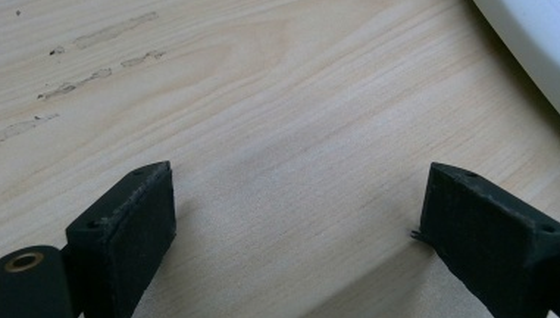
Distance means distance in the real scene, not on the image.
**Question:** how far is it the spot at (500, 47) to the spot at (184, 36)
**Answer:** 14.3 centimetres.

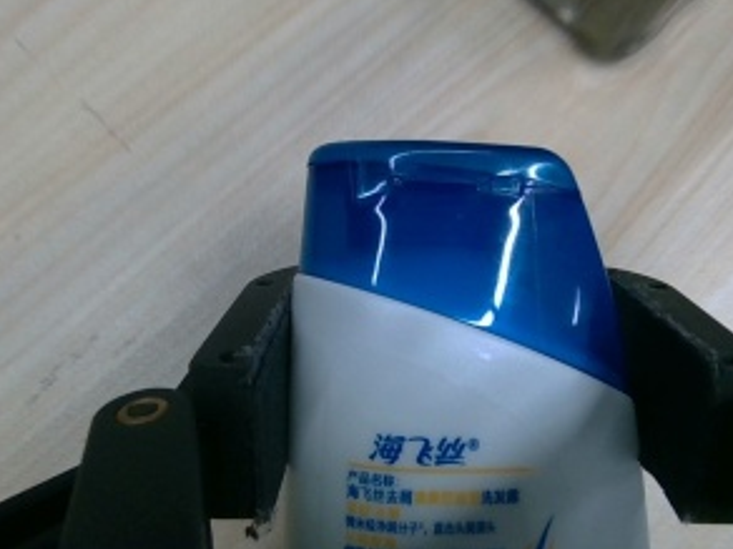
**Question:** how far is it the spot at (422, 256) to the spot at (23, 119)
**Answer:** 12.3 centimetres.

